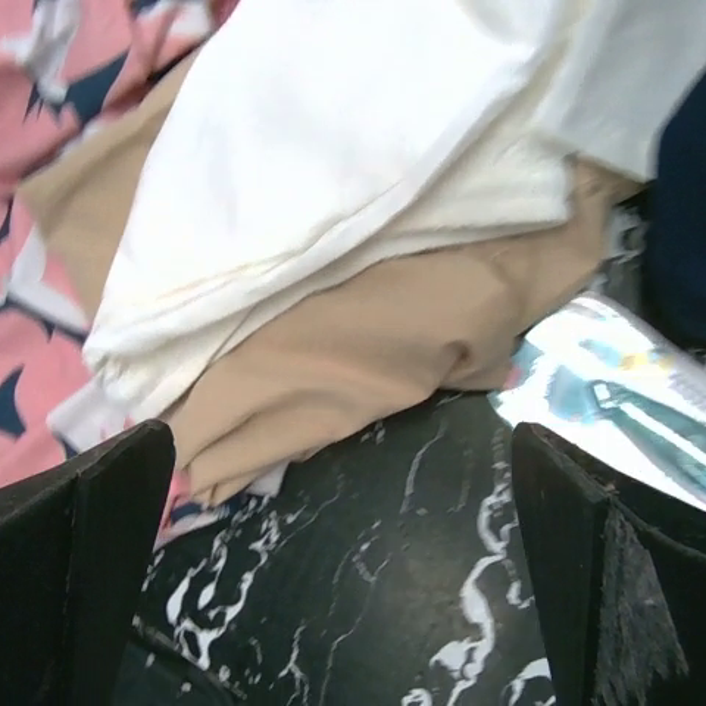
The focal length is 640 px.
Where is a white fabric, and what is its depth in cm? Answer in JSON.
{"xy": [341, 91], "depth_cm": 31.1}
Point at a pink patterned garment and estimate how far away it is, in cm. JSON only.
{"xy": [38, 65], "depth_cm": 39.4}
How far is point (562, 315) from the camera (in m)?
0.329
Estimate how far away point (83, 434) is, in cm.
38.3
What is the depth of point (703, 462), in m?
0.292
